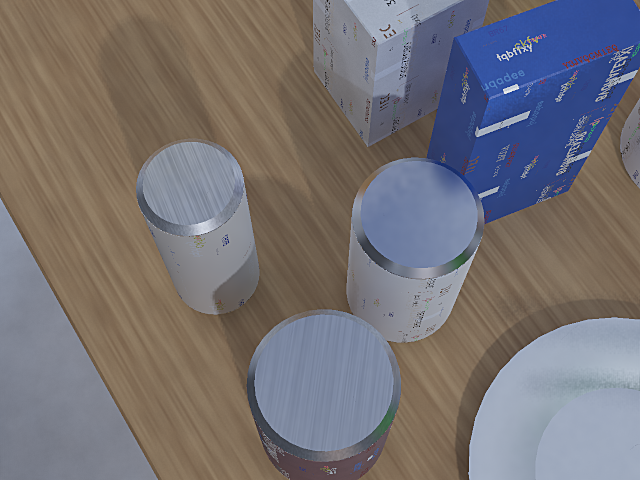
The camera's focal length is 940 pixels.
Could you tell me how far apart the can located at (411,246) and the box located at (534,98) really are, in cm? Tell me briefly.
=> Approximately 9 centimeters.
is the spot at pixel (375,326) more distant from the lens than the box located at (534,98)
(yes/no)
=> yes
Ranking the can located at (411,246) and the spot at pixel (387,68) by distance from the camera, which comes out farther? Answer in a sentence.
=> The spot at pixel (387,68) is more distant.
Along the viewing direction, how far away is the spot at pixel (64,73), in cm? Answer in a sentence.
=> It's roughly 64 centimeters from the lens.
